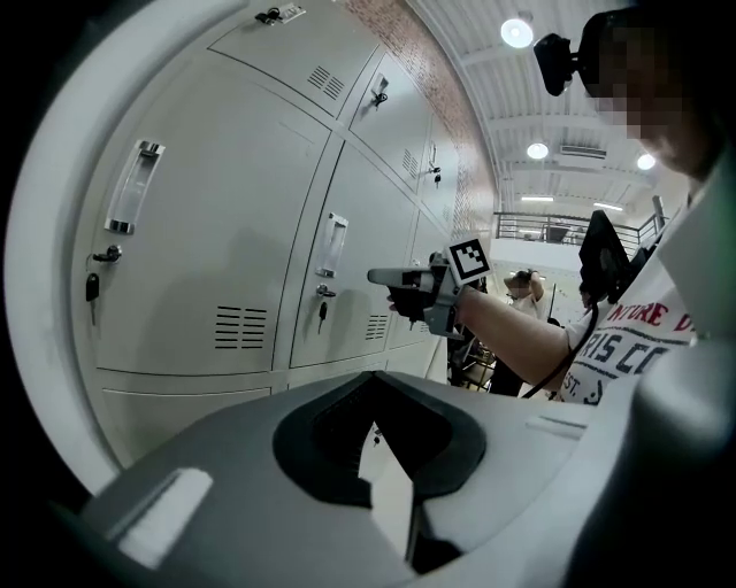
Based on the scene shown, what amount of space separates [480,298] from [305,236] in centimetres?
28.7

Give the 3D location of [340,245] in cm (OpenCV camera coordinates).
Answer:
(-5.0, -8.4, 30.4)

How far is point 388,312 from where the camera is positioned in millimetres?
445

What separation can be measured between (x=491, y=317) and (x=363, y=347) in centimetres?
27.6

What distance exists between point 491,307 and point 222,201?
39.7 centimetres

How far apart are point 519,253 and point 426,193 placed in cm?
512.6

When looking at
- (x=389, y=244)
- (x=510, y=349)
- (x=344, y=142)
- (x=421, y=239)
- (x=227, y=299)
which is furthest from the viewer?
(x=421, y=239)

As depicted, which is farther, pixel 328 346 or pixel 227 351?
pixel 328 346

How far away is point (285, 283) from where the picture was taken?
243 mm

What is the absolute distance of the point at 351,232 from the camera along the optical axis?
31.6 centimetres

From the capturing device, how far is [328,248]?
0.940ft

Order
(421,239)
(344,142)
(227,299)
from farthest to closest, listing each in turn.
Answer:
(421,239) > (344,142) > (227,299)

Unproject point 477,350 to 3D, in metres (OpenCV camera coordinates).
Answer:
(1.099, 0.600, 1.538)

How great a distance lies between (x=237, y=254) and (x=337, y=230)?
6.49 inches

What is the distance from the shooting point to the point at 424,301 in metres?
0.27

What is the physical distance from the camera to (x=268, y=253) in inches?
8.55

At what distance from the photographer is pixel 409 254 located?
47.4 centimetres

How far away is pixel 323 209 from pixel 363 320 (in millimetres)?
242

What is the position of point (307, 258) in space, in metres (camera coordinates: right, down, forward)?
(-0.097, -0.052, 0.262)

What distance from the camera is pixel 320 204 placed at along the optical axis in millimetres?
259

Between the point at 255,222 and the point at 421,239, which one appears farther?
the point at 421,239

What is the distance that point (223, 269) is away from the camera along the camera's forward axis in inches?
6.99

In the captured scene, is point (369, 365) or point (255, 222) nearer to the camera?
point (255, 222)
